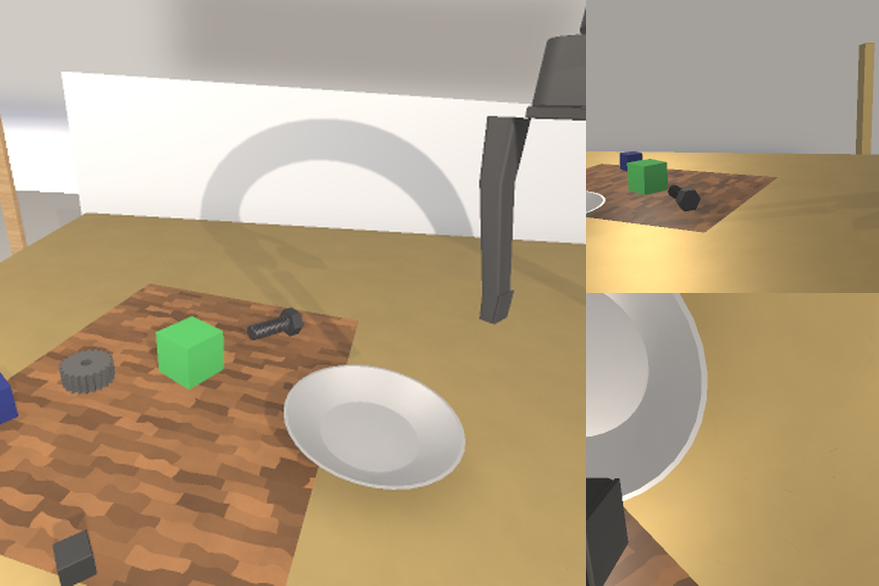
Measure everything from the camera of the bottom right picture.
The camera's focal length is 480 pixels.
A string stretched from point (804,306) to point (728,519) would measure 143 mm.
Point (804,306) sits 254 mm from the camera.
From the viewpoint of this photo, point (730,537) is 322 mm away.
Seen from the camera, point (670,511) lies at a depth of 318 mm.
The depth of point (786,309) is 255 mm.
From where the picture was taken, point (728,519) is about 316 mm away.
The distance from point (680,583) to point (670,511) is 56 mm.
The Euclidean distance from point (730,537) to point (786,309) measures 152 mm.
